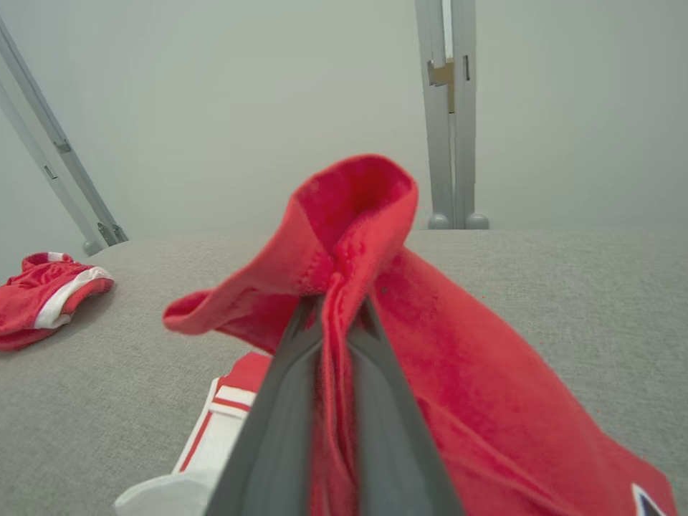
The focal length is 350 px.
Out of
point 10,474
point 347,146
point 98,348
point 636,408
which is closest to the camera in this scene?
point 636,408

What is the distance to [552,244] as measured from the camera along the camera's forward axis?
33.3 centimetres

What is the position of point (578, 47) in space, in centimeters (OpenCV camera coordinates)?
(31.6, -28.3, 48.3)

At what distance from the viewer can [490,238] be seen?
1.179 feet

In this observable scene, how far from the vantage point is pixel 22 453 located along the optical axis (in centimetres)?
23.8

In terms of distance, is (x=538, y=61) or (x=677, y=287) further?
(x=538, y=61)

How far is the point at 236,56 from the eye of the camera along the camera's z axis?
638 millimetres

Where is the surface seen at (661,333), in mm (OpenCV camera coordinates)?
(196, 47, 225)

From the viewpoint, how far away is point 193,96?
0.71 meters

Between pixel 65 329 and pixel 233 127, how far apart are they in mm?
511

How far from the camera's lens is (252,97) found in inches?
26.53

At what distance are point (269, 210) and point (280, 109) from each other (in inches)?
9.19

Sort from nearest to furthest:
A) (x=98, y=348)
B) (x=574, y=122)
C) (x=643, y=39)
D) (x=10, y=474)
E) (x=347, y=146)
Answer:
1. (x=10, y=474)
2. (x=98, y=348)
3. (x=643, y=39)
4. (x=574, y=122)
5. (x=347, y=146)

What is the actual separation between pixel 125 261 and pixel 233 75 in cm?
40.8

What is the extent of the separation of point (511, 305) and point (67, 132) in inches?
44.82

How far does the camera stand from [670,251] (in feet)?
0.97

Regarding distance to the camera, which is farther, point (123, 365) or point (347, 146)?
point (347, 146)

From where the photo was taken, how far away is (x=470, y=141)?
1.961ft

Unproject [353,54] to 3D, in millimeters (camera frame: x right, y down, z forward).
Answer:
(16, -332, 576)

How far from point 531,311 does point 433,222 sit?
1.494 feet

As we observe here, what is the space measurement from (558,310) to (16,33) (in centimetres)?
120.8

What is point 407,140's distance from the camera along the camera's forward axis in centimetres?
62.8

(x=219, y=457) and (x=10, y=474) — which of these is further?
(x=10, y=474)
